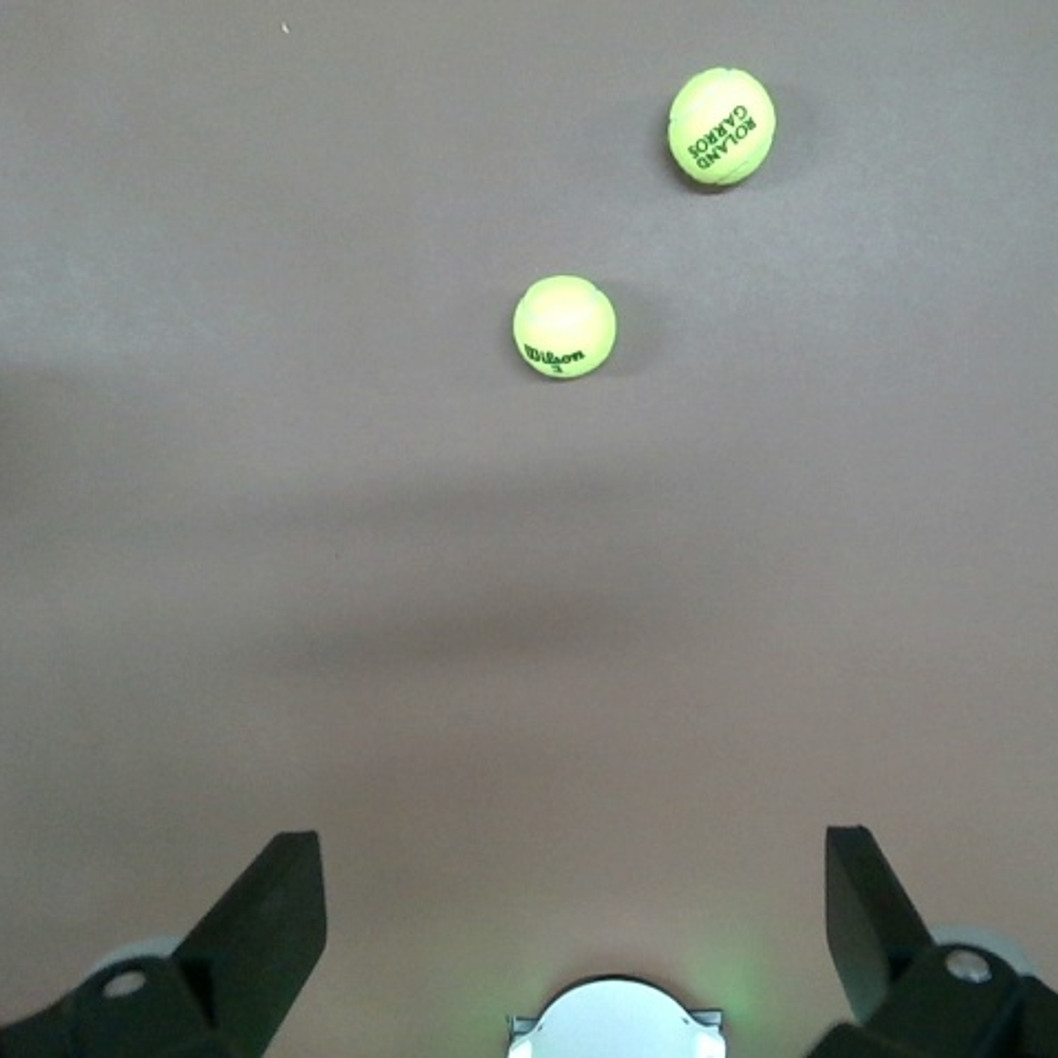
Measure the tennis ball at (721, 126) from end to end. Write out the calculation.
Actual size: about 6.6 cm
Opposite edges: (668, 126), (774, 126)
Apparent size = 774 - 668 = 106 px
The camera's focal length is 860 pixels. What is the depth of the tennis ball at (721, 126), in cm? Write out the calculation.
Depth = focal length * actual size / apparent size = 860 * 6.6 / 106 = 53.5 cm
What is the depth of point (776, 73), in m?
0.56
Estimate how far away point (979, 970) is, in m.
0.10
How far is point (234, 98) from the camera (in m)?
0.57
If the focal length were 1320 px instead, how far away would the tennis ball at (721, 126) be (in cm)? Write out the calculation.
Depth = focal length * actual size / apparent size = 1320 * 6.6 / 106 = 82.2 cm
